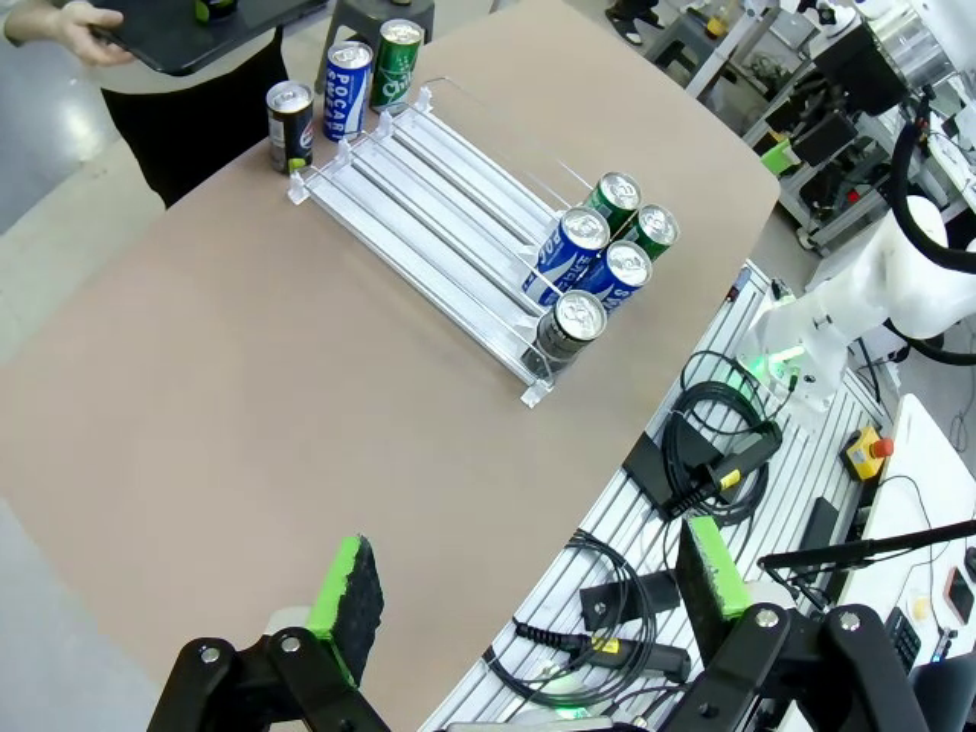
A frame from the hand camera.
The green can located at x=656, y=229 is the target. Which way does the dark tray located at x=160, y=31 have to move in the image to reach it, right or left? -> Right.
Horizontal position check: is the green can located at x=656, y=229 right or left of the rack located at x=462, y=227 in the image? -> Right.
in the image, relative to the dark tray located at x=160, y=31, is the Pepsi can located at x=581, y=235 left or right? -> Right.
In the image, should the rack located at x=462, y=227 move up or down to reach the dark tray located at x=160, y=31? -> Up.
